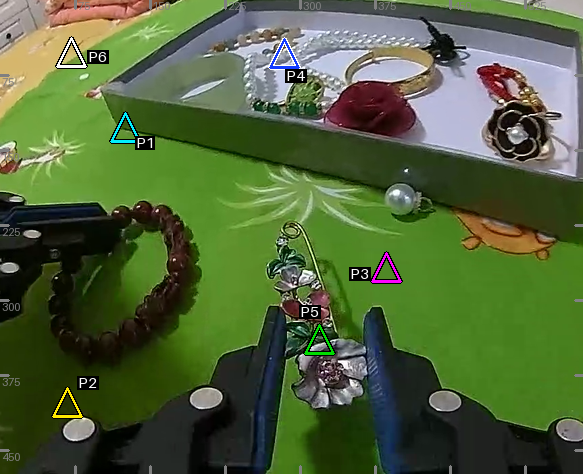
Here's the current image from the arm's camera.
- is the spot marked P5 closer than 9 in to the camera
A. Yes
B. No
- A
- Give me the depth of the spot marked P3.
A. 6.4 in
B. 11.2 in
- A
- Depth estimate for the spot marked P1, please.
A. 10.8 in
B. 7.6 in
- A
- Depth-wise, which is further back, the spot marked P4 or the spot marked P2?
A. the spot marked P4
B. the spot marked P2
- A
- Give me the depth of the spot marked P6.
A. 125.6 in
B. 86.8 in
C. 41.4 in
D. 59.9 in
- C
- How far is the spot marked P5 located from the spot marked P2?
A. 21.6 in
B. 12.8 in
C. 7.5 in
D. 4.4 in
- D
